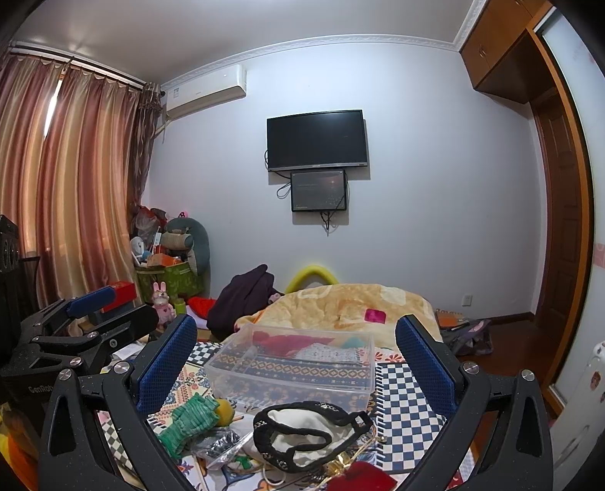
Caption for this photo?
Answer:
Gripper over a cluttered bedroom spread
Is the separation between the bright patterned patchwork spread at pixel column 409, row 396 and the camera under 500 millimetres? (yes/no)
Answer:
Yes.
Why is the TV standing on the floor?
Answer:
It isn't; it's mounted on the wall.
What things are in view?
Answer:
A clear plastic box, a black-trimmed white fabric item, a yellowish blanket, a wall-mounted TV, an air conditioner, striped curtains and a wooden door are in view.
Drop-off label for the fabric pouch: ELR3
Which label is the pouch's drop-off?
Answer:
The pouch's drop-off label is ELR3.
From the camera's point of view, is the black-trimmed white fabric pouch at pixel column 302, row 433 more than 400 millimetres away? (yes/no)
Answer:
No.
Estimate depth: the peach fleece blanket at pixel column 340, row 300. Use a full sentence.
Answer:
The camera sees the peach fleece blanket at pixel column 340, row 300 at a depth of 961 millimetres.
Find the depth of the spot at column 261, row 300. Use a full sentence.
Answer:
The estimated depth of the spot at column 261, row 300 from the camera is 1080 millimetres.
